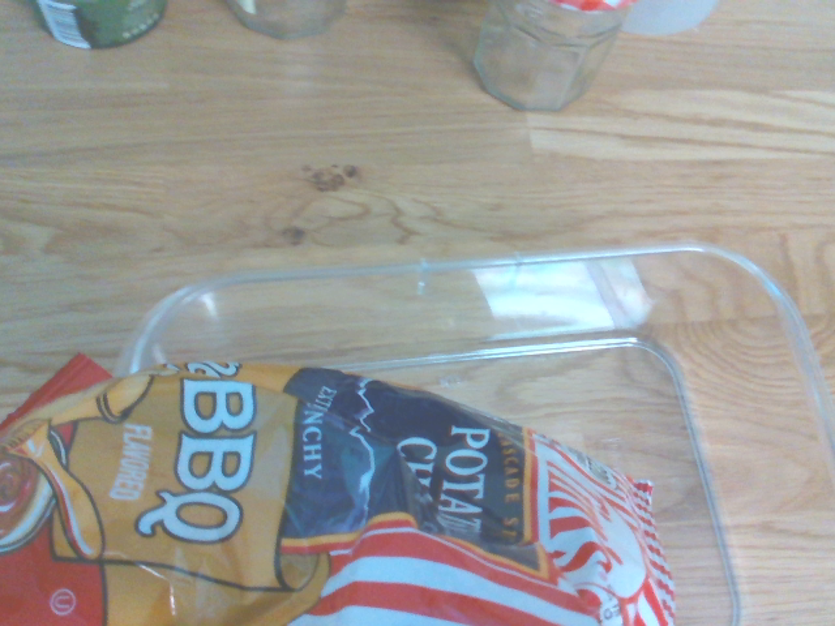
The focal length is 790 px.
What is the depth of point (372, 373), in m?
0.388
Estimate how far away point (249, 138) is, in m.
0.434
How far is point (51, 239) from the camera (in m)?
0.394
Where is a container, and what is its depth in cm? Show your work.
Pixel: (543, 48)
Endpoints: (477, 53), (604, 57)
Span in the image = sqrt((604 - 477)^2 + (57 - 53)^2) = 127 px
True span: about 7.2 cm
Distance from the camera = focal length * true span / span in the image = 790 * 7.2 / 127 = 44.8 cm
